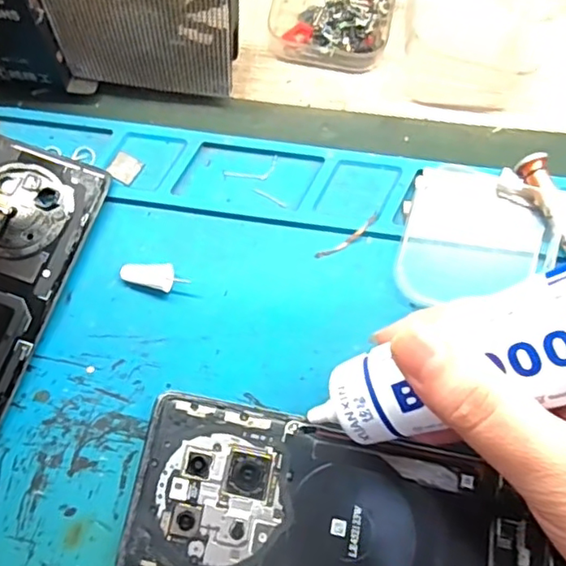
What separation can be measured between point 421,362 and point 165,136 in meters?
0.168

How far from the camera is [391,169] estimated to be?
279mm

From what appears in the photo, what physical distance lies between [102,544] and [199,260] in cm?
12.2

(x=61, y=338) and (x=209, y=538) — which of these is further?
(x=61, y=338)

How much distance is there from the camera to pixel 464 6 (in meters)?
0.307

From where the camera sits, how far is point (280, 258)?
0.267 meters

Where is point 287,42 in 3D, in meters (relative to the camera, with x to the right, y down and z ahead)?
(0.002, -0.127, 0.305)

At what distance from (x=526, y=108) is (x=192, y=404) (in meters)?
0.219

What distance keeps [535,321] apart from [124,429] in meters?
0.162

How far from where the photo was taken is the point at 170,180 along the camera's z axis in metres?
0.275

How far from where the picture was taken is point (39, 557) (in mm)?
226

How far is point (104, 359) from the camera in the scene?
250 mm

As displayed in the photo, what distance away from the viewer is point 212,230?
270 mm

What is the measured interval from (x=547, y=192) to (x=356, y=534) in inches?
6.61

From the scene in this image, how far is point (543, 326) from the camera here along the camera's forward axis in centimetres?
18.1

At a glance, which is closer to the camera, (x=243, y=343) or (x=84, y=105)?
(x=243, y=343)

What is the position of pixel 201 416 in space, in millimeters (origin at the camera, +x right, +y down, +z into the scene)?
(-33, 54, 238)

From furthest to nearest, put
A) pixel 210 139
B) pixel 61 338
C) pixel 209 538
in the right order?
pixel 210 139 > pixel 61 338 > pixel 209 538

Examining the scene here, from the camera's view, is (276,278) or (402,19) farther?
(402,19)

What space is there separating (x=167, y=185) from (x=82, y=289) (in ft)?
0.204

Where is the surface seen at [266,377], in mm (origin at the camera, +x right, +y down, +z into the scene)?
(-7, 40, 252)

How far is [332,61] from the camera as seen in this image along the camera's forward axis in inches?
11.74

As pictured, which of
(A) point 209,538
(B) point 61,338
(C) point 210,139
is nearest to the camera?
(A) point 209,538
